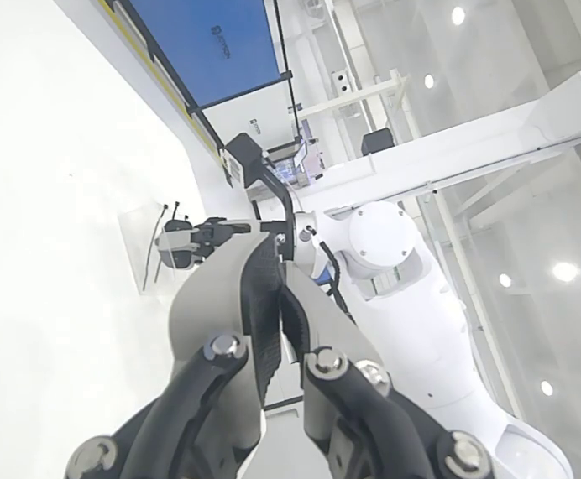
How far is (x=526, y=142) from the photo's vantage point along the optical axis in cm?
311.3

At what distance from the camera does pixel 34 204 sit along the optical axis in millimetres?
275

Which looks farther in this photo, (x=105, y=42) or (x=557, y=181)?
(x=557, y=181)

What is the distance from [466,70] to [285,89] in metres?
2.17

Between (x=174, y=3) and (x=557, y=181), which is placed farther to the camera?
(x=557, y=181)

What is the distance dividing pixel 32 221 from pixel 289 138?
11.627ft

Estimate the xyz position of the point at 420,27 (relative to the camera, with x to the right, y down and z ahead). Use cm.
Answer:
(150.0, -245.5, 458.1)

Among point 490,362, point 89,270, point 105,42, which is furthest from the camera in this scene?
point 490,362

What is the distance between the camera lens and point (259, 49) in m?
2.61

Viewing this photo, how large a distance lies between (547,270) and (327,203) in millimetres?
2344

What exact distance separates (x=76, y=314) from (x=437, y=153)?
3.39 metres

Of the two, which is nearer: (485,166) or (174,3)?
(174,3)

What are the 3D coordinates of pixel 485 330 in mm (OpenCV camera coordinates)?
(2447, 1153, 4758)

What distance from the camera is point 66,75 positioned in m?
0.38

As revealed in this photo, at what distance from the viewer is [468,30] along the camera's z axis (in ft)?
12.65

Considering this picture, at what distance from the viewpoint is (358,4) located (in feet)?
17.30

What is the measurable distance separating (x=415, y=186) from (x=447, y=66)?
1.81 metres

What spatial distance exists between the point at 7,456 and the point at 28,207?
0.538 ft

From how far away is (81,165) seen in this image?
0.36 metres

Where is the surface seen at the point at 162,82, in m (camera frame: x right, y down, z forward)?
(-0.872, -1.062, 2.613)

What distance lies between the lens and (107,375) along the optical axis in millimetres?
293

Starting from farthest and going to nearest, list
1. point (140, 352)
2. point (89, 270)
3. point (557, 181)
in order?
point (557, 181) → point (140, 352) → point (89, 270)

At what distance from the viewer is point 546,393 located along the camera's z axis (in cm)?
418.7
